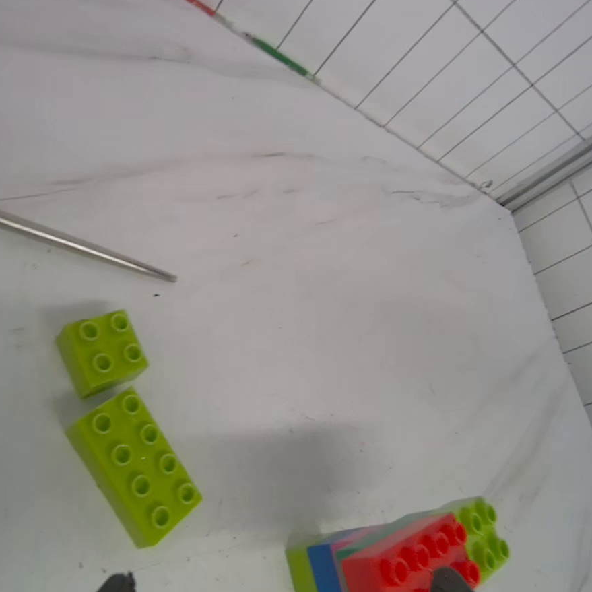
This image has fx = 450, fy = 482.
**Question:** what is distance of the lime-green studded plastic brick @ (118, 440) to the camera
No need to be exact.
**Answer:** It's 8 inches away.

